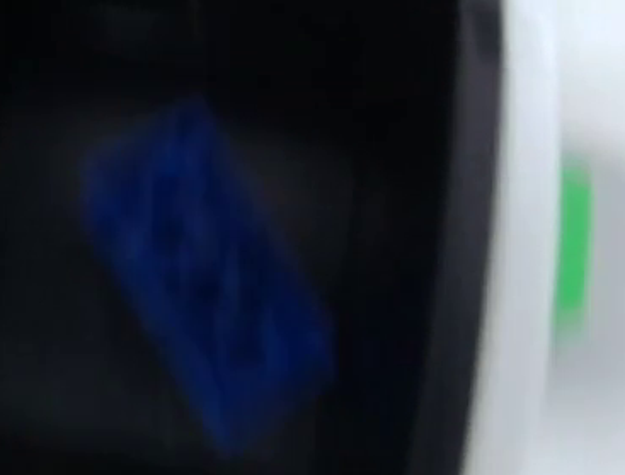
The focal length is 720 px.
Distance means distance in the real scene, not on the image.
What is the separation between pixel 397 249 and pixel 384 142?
33 millimetres

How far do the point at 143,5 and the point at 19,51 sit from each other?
3.7cm

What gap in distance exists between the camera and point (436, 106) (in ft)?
0.42

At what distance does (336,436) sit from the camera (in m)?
0.16

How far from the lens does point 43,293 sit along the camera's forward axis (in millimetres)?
172

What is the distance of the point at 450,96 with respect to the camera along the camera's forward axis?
0.401 feet

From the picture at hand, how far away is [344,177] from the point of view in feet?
0.62

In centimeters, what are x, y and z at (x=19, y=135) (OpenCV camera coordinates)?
(-7.7, -2.8, 17.9)

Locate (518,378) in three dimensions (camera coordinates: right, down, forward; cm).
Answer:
(3.4, 2.2, 11.1)

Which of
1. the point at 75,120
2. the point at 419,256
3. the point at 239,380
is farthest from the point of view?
the point at 75,120

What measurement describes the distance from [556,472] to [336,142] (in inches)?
4.41

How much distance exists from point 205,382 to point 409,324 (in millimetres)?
58

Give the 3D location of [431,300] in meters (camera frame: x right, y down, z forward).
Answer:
(0.019, 0.010, 0.113)

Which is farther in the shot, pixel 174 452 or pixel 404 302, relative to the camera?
pixel 174 452

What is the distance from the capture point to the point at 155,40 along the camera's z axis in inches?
7.45

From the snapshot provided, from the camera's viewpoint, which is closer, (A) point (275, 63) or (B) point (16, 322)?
(B) point (16, 322)

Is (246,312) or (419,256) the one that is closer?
(419,256)

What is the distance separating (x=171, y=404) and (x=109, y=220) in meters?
0.05

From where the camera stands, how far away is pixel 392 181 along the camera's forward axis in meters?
0.15

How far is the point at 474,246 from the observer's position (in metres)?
0.11

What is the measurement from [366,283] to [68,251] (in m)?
0.08

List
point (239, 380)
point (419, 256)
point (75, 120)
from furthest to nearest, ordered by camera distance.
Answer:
point (75, 120)
point (239, 380)
point (419, 256)

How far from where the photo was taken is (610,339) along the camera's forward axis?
0.656 feet
